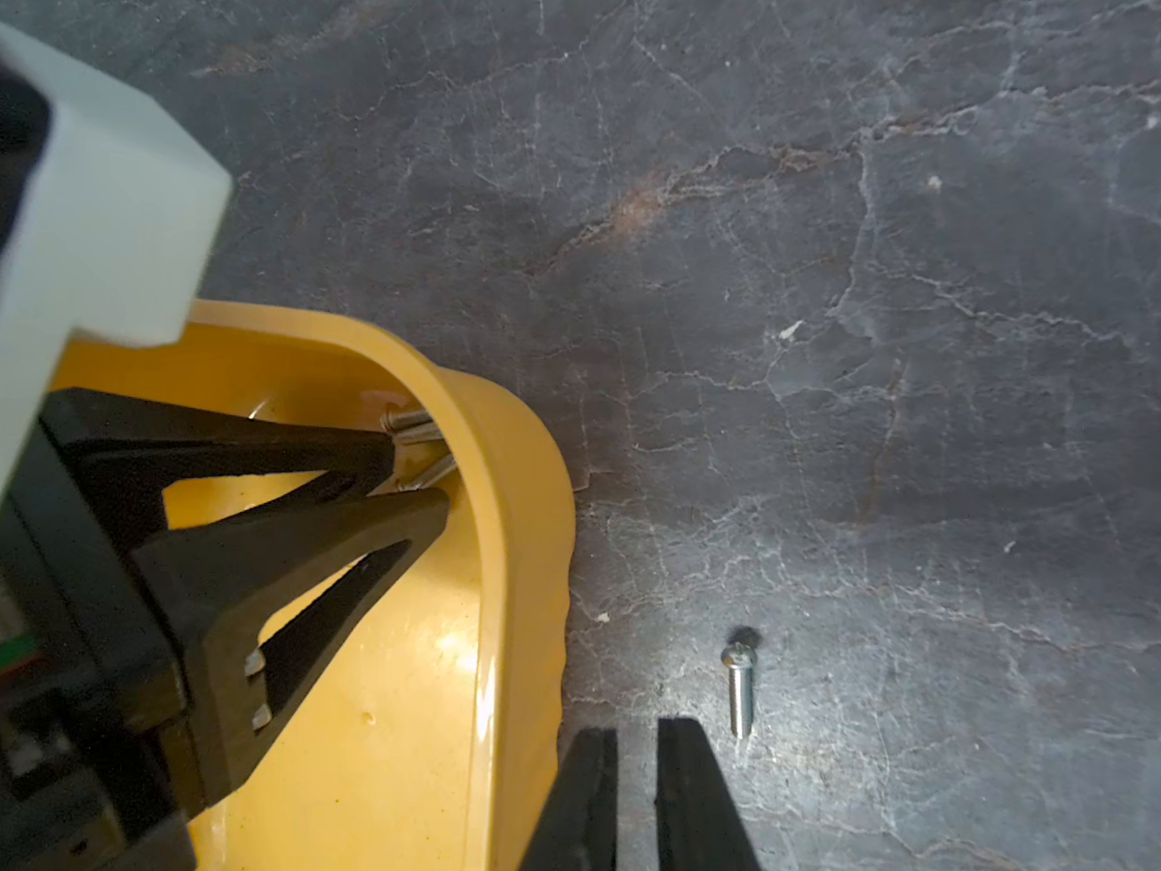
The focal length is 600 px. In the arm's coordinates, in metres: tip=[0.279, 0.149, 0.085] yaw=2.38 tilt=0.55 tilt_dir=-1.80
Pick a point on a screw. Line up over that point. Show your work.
Screw: pixel (742, 656)
Where the gripper would land: (723, 628)
Error right in the image ≈ 0.006 m
Error up in the image ≈ -0.006 m
Image right, in the arm's axes = (cos(yaw), sin(yaw)) = (cos(2.38), sin(2.38)) = (-0.724, 0.690)
Image up, in the arm's axes = (-sin(yaw), cos(yaw)) = (-0.690, -0.724)
Move = error right · image right + error up · image up = 0.006 · (-0.724, 0.690) + (-0.006) · (-0.690, -0.724) = (0.000, 0.008) m
Goal = tip + move = (0.279, 0.149) + (0.000, 0.008) = (0.279, 0.157) m
Distance to move = √(0.000² + 0.008²) = 0.008 m
Lined up before moving (within 0.02 m)? 0.008 < 0.02, so yes
